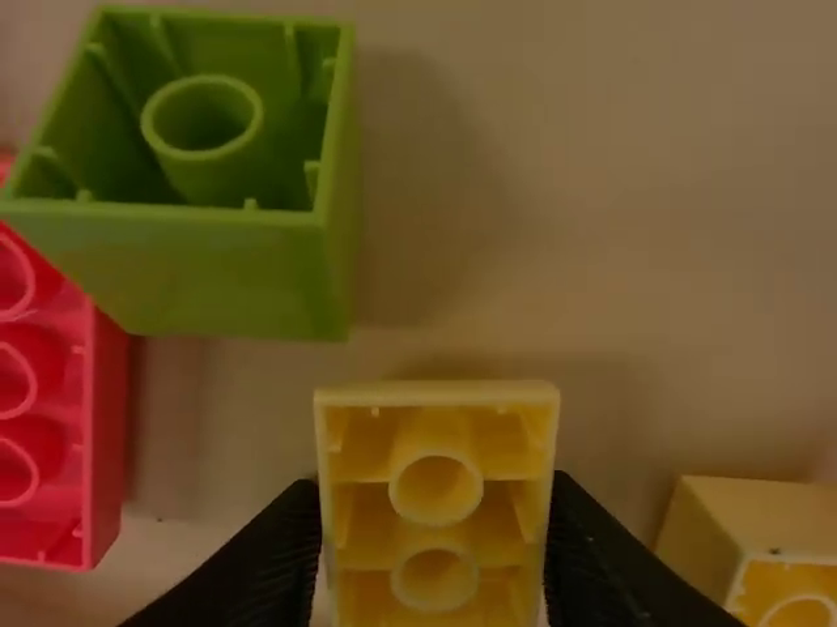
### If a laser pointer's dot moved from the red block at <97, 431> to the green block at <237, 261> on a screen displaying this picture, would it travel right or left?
Right

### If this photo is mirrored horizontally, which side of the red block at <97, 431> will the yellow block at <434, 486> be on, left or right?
Left

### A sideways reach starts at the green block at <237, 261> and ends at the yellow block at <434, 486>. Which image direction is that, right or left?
Right

